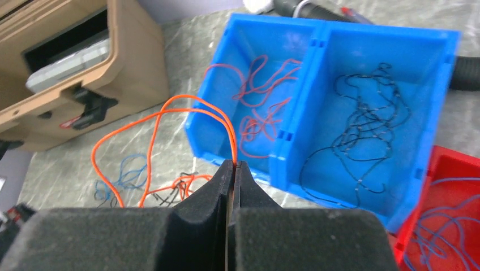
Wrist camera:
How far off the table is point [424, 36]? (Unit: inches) Approx. 4.4 inches.
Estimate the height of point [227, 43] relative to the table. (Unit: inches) Approx. 4.1 inches.
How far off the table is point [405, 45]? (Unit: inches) Approx. 3.6 inches.
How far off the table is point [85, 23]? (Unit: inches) Approx. 4.8 inches.
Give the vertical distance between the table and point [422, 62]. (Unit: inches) Approx. 2.5 inches.
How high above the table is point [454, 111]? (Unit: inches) Approx. 0.0 inches.
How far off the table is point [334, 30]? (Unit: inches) Approx. 4.3 inches.
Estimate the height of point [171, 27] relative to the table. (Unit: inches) Approx. 0.0 inches.
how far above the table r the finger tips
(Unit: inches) Approx. 10.8 inches.
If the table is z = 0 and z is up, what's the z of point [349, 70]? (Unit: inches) Approx. 0.7 inches.
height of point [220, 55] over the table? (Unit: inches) Approx. 4.4 inches.
